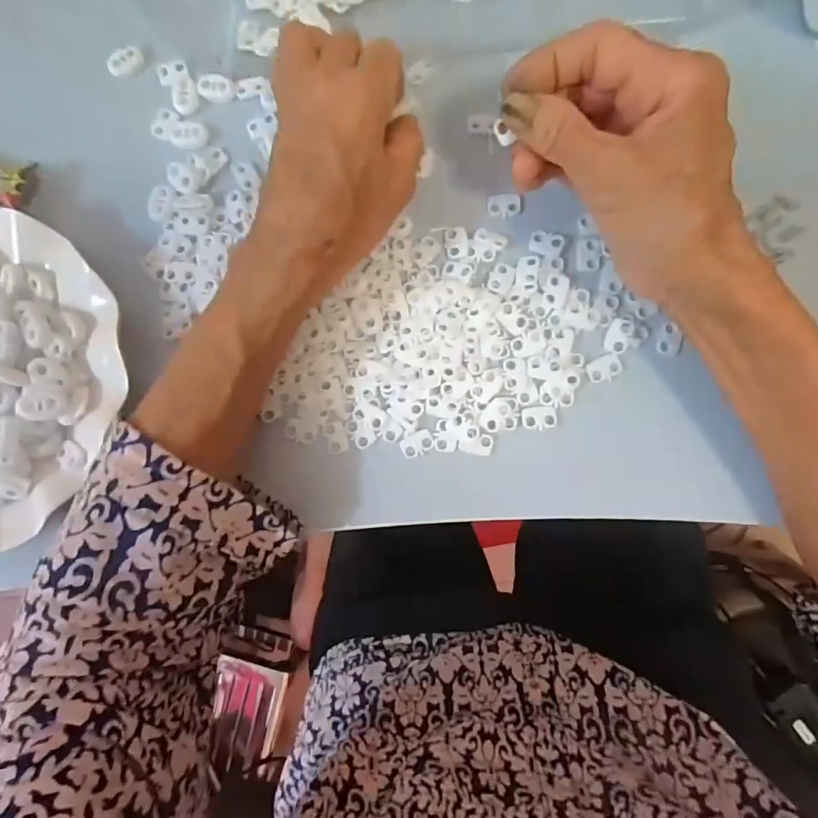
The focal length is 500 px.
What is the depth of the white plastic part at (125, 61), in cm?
29.6
